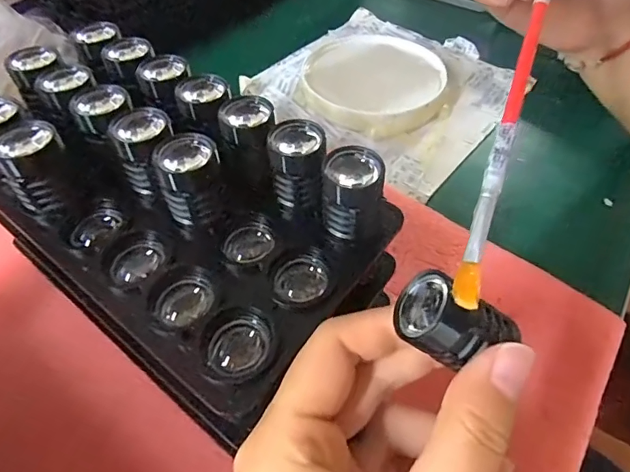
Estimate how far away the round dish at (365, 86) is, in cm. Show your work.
Edge pixels: (299, 85), (448, 85)
Actual size: about 12.5 cm
Size in pixels = 448 - 299 = 149 px
Focal length: about 460 px
Distance from the camera = focal length * actual size / size in pixels = 460 * 12.5 / 149 = 38.6 cm
